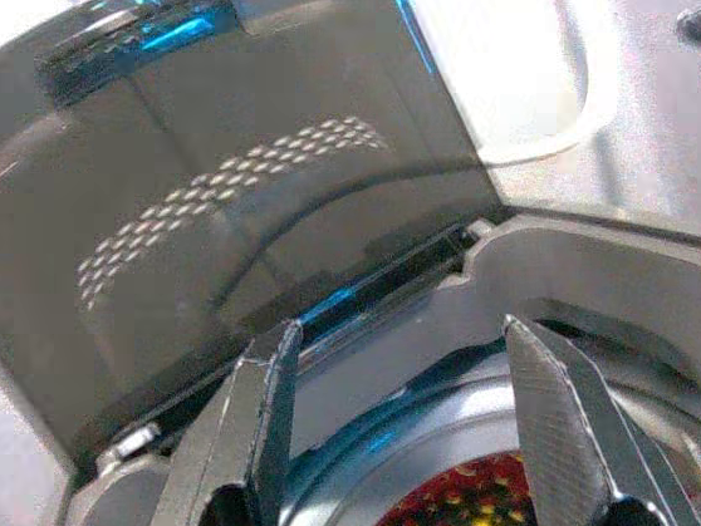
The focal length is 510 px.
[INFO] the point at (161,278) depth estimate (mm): 401
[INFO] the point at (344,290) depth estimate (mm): 449
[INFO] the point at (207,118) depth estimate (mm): 396
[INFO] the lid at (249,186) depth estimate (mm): 413
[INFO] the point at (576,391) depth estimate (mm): 81
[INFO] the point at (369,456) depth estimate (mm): 442
